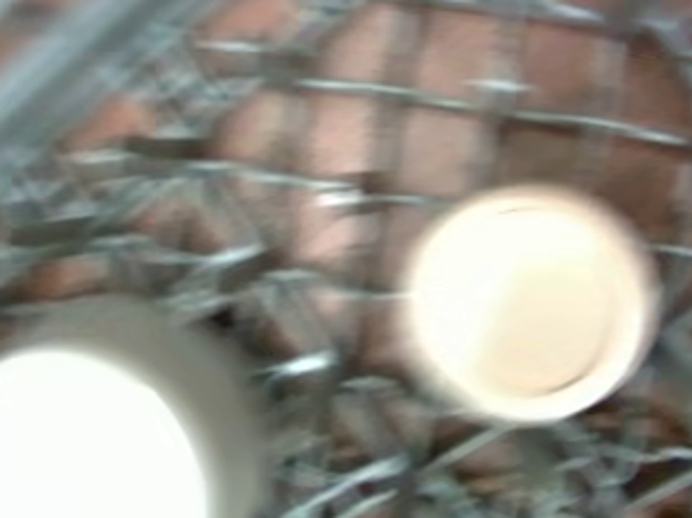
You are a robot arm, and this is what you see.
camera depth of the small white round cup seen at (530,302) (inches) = 7
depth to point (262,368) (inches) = 12
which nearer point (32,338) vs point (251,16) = point (32,338)
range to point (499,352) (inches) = 7
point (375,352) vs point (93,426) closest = point (93,426)
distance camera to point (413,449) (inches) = 12
